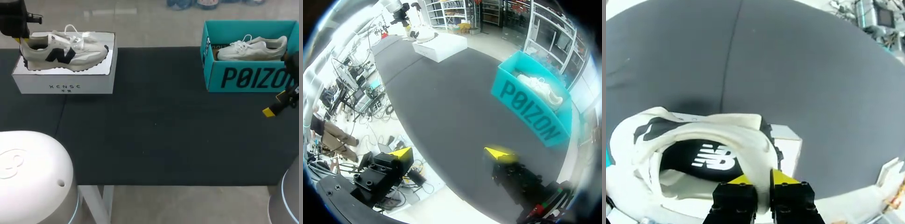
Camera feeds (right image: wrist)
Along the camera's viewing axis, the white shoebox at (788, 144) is 27.9 cm out.
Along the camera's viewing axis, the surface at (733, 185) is 8.8 cm out.
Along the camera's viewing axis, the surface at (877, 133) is 42.5 cm out.
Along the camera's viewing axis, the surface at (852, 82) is 37.4 cm out.
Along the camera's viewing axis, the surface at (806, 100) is 37.1 cm out.
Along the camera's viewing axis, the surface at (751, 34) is 32.8 cm out.
